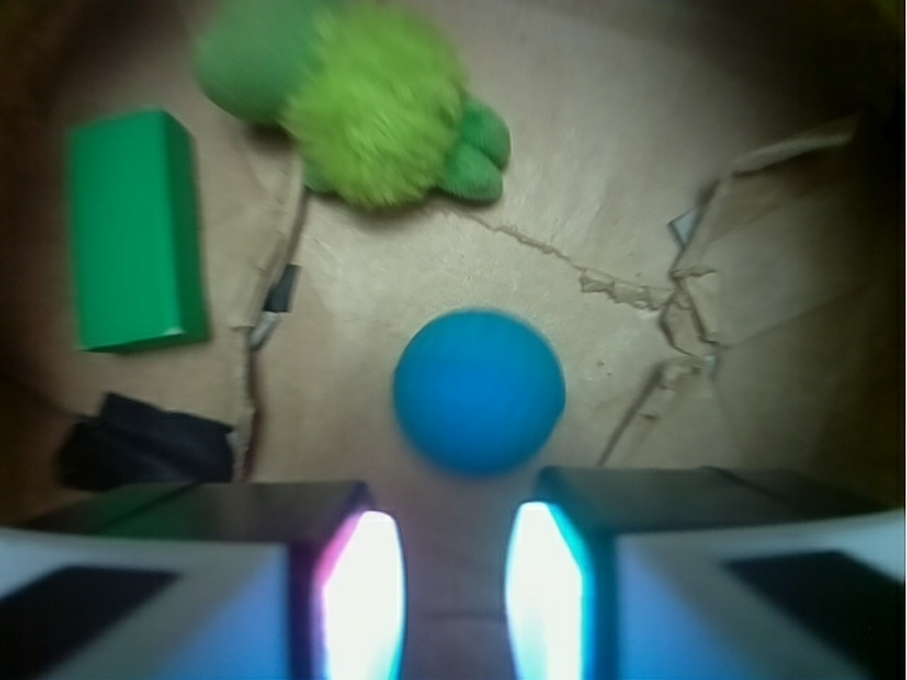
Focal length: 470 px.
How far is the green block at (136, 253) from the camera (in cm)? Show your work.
Real size ≈ 6.1 cm
Edge pixels: (125, 116), (145, 348)
Size in the image = √((145 - 125)² + (348 - 116)²) = 233 px
Depth = focal length × real size / size in the image = 470 × 6.1 / 233 = 12.3 cm
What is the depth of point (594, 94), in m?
0.124
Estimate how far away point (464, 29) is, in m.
0.124
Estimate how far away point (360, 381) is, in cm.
13.2
